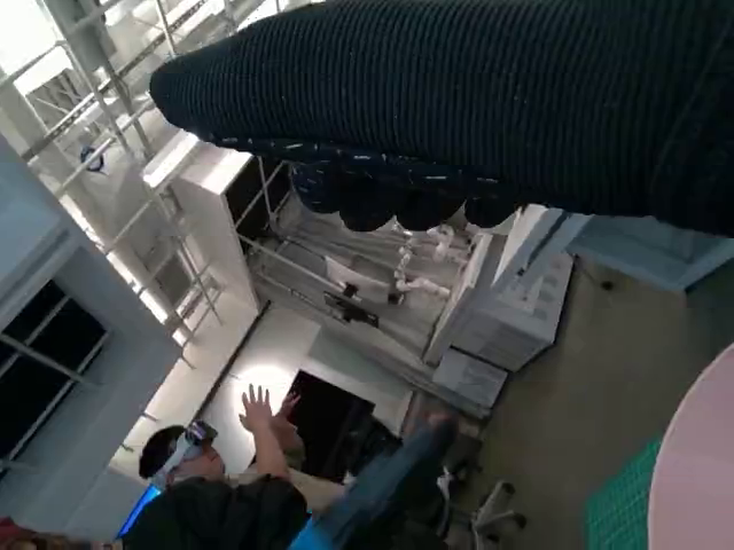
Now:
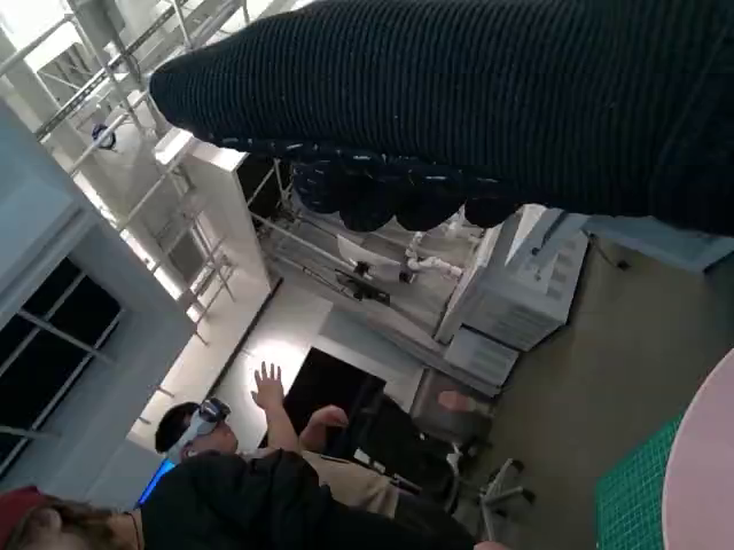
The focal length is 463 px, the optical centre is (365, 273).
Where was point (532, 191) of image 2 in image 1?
on the gripper
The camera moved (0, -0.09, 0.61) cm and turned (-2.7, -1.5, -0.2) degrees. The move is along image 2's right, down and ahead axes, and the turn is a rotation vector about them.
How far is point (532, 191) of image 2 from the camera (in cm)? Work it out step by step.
In image 1: it moves with the camera, so can't triangulate
Depth: about 7.4 cm
